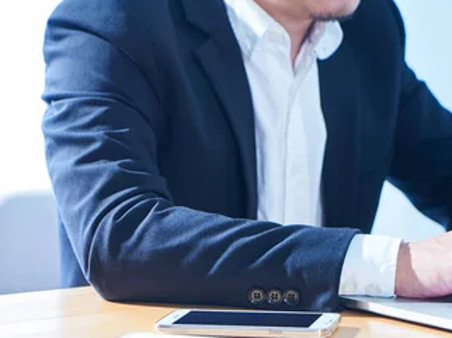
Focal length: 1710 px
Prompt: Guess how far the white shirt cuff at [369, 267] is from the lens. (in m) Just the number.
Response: 1.60

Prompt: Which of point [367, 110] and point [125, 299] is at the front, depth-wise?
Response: point [125, 299]

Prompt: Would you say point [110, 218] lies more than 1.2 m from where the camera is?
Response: yes

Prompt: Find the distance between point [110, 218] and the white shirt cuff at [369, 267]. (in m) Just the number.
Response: 0.27

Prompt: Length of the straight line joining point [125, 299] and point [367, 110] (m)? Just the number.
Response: 0.65

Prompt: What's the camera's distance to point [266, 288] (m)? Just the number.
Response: 1.62

